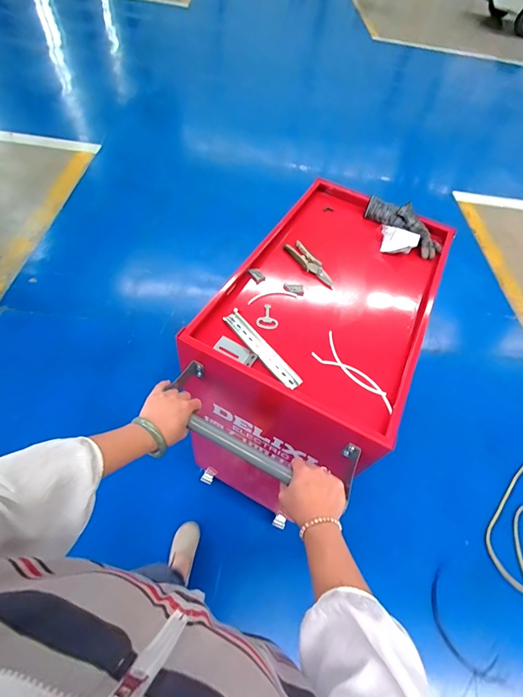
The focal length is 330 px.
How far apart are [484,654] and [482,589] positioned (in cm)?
19.4

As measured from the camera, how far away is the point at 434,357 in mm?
1925

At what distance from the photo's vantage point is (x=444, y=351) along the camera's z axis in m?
1.932

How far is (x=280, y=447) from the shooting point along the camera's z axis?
2.436 feet

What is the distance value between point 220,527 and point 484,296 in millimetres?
1979

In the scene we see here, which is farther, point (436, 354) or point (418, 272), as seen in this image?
point (436, 354)

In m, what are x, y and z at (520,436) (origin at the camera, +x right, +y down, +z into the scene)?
(1.244, 0.421, 1.598)

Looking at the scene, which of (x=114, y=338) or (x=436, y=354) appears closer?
(x=114, y=338)

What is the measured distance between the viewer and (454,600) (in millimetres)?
1259

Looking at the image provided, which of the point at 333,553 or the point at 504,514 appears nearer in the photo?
the point at 333,553

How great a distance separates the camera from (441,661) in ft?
3.863

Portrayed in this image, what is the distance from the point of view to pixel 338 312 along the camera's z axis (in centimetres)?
73.4

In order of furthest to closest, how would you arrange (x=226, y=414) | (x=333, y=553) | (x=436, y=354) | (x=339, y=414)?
(x=436, y=354) > (x=226, y=414) > (x=339, y=414) > (x=333, y=553)

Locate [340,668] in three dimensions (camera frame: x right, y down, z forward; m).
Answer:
(0.072, 0.294, 0.306)

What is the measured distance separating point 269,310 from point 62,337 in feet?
4.407

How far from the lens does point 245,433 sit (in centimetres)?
79.0

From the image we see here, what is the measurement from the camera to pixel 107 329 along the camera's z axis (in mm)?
1702

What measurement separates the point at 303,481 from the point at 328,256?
2.011ft

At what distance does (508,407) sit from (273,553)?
1411 mm

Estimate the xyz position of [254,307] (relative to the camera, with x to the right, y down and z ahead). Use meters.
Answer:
(-0.015, -0.087, 0.711)

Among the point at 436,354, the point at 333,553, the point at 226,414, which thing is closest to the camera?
the point at 333,553

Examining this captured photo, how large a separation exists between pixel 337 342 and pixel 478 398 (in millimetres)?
1501

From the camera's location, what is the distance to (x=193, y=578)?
1141 millimetres
